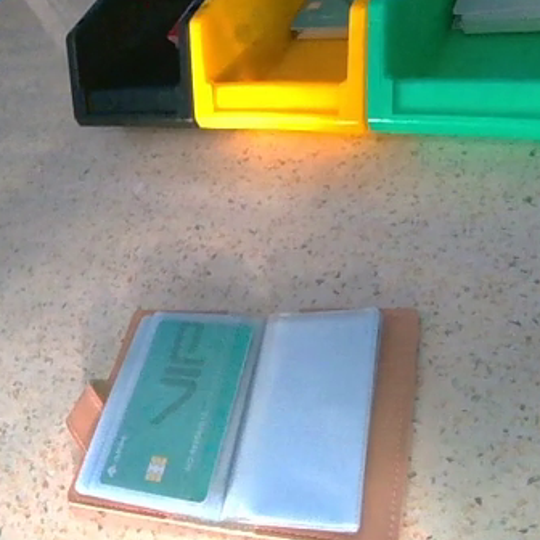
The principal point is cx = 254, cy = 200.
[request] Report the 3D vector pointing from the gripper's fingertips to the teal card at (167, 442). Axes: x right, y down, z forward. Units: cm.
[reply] (-4.1, 7.5, 19.2)
